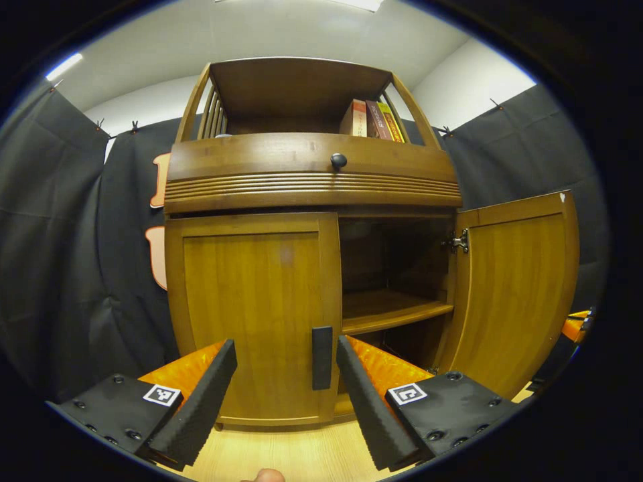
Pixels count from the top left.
| wooden shoe cabinet (x, y) | (312, 174) |
| drawer knob (x, y) | (338, 161) |
| 3D dist the surface at (112, 262) to the surface at (325, 88) | 47.2in |
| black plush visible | no |
| the surface at (200, 209) depth value | 11.1in |
